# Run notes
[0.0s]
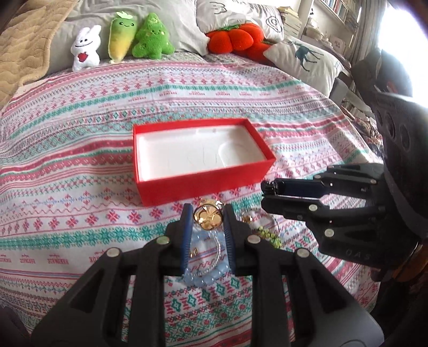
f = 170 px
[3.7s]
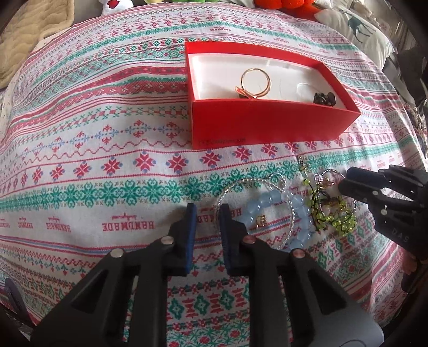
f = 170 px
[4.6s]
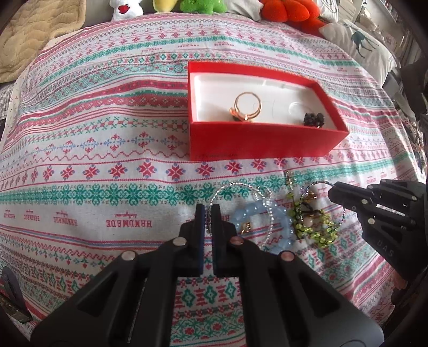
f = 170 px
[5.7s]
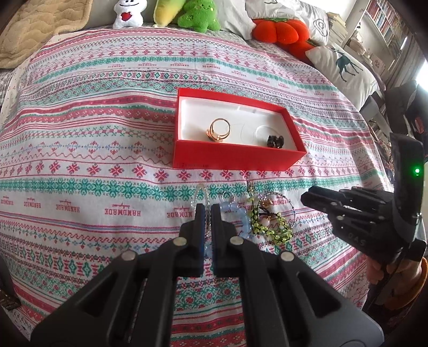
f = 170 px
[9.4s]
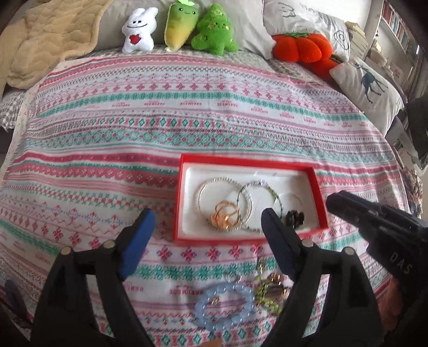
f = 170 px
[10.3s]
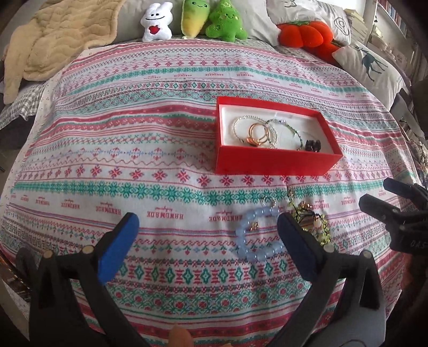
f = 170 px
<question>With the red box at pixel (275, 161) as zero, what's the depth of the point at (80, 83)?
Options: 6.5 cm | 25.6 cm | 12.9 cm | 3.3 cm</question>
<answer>12.9 cm</answer>
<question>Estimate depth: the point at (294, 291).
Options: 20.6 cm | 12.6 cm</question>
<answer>12.6 cm</answer>
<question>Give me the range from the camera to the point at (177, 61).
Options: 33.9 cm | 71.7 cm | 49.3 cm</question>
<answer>33.9 cm</answer>
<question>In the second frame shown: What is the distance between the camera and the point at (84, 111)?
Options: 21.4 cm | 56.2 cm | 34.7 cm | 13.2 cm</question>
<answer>13.2 cm</answer>
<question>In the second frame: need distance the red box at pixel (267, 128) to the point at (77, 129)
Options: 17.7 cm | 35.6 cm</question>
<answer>17.7 cm</answer>
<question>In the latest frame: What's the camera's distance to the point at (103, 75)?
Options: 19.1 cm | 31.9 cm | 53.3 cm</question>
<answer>31.9 cm</answer>
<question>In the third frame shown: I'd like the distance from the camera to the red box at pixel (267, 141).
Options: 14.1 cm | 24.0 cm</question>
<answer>14.1 cm</answer>
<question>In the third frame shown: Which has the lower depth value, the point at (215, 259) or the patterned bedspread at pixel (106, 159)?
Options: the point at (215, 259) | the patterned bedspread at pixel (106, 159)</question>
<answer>the point at (215, 259)</answer>
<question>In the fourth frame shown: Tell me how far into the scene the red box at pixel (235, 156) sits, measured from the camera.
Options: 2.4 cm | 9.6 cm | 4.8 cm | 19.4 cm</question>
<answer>19.4 cm</answer>
